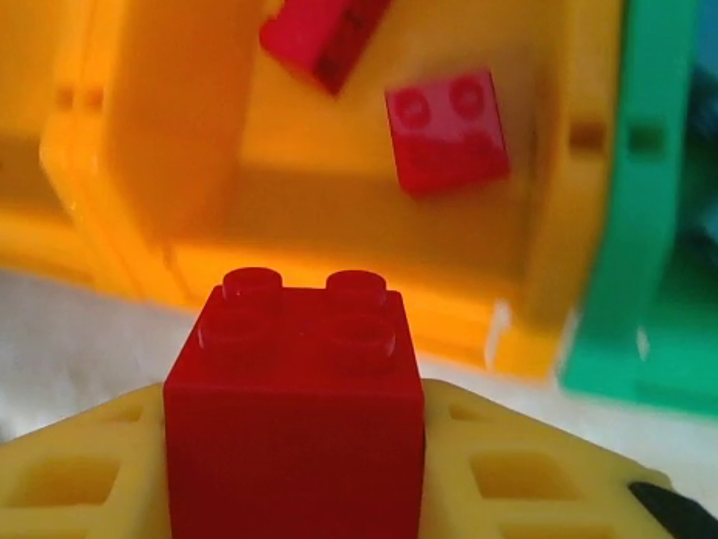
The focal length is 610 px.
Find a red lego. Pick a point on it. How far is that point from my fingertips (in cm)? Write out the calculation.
Where the fingertips would meet: at (296, 416), depth: about 9.3 cm
Red lego: at (294, 388), depth: about 6.9 cm
Ahead = object depth - fingertip depth = 6.9 - 9.3 = -2.4 cm
Right of the fingertips: about 0.0 cm
Down from the fingertips: about -1.2 cm
Distance = sqrt(ahead^2 + right^2 + down^2) = sqrt((-2.4)^2 + 0.0^2 + (-1.2)^2) = 2.7 cm
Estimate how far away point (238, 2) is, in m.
0.203
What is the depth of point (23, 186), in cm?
25.4
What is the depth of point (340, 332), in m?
0.078
